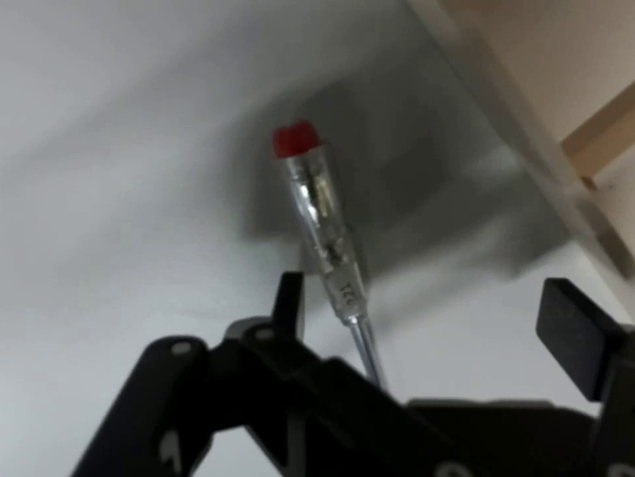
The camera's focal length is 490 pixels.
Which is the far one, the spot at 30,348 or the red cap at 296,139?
the spot at 30,348
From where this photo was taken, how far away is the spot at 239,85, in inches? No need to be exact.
6 inches
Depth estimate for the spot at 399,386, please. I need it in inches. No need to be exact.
8 inches
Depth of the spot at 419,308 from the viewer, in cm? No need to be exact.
19 centimeters
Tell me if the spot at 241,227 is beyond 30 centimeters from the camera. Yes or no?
no
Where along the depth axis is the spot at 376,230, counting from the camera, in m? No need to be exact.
0.18 meters
